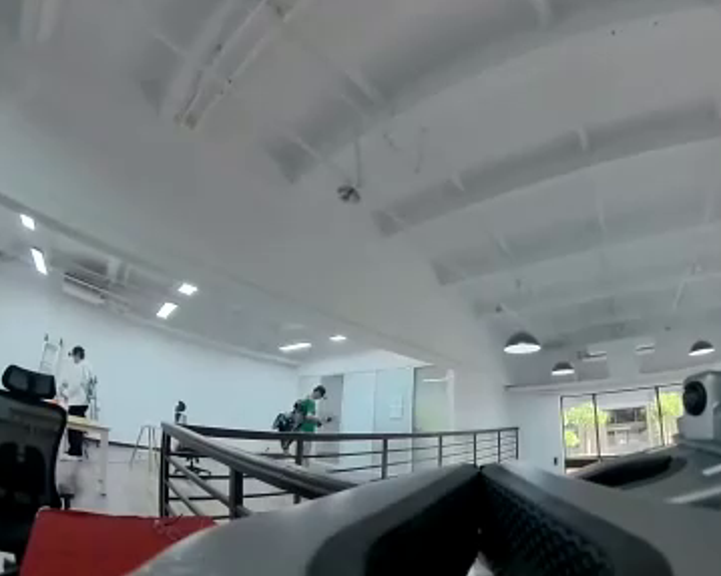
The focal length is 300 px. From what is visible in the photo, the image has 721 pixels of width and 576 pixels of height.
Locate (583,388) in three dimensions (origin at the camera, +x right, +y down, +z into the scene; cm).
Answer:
(404.7, 190.6, 440.3)

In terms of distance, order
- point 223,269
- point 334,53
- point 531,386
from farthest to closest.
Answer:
point 531,386 > point 223,269 > point 334,53

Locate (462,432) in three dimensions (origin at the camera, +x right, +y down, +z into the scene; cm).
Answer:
(154.8, 237.1, 439.4)

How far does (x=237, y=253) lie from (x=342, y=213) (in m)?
1.367

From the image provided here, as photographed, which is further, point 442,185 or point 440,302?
point 440,302

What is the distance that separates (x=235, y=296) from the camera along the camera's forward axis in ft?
9.492

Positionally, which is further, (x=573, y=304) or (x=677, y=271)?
(x=573, y=304)

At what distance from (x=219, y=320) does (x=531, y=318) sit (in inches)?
237.82

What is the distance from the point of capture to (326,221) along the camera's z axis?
3.513 metres

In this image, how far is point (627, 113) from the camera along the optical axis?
181.2 centimetres

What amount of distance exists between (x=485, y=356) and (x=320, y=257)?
389.5 cm

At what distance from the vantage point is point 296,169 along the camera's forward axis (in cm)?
319.5

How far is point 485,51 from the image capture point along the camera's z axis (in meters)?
1.795

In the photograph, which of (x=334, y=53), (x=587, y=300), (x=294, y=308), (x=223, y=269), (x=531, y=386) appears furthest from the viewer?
(x=531, y=386)

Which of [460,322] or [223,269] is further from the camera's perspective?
[460,322]

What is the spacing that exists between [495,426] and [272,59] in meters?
6.126

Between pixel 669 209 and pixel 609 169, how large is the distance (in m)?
1.212

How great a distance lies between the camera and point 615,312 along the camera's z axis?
418.4 centimetres

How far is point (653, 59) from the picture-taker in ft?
4.321

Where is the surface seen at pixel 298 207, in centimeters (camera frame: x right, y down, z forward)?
(-66.8, -83.4, 328.6)

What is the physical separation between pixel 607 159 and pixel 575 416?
481.7 centimetres

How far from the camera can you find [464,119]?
2.441 m

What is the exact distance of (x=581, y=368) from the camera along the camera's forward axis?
457.7 cm
